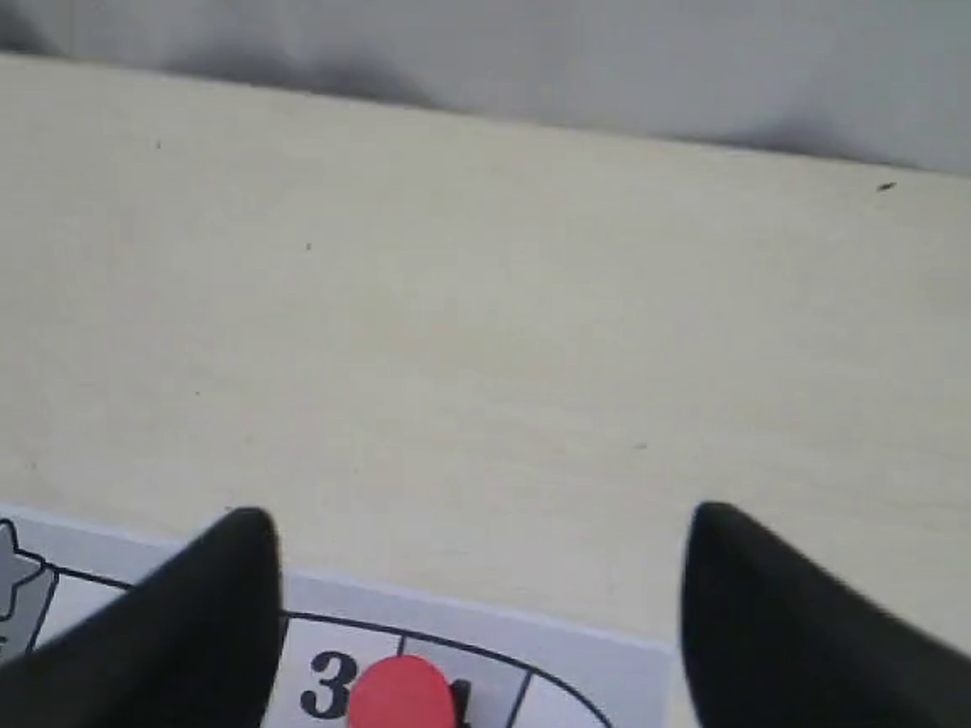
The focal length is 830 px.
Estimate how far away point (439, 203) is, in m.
0.39
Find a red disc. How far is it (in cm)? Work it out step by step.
Position in the image: (402, 715)
Opposite edges: (347, 715), (455, 715)
Size in the image = 455 − 347 = 108 px
Real size ≈ 3.3 cm
Distance = focal length × real size / size in the image = 830 × 3.3 / 108 = 25.4 cm
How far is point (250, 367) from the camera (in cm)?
36.0
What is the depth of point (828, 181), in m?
0.39
